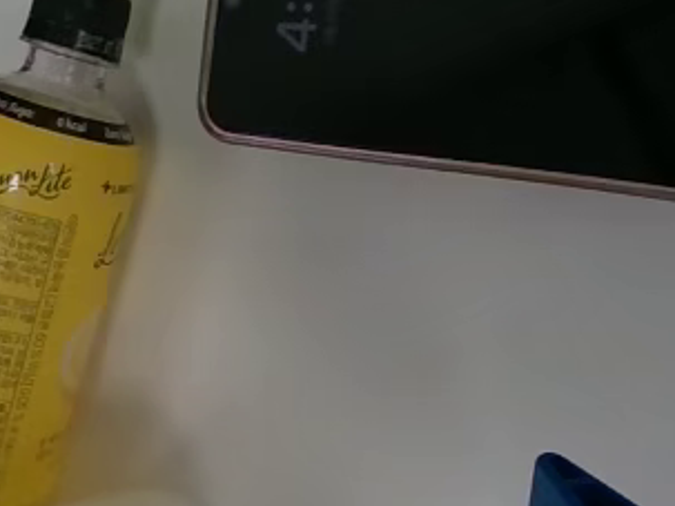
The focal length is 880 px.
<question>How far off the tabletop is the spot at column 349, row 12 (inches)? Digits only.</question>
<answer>1.5</answer>
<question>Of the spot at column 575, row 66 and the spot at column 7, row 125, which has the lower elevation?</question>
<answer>spot at column 575, row 66</answer>
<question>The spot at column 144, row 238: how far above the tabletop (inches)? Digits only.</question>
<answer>0.0</answer>
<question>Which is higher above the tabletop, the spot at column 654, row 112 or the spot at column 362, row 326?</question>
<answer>spot at column 654, row 112</answer>
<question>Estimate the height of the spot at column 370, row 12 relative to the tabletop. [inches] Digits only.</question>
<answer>1.5</answer>
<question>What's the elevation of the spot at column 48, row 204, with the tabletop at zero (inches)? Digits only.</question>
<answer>2.1</answer>
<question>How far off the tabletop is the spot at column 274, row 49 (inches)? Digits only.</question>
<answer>1.6</answer>
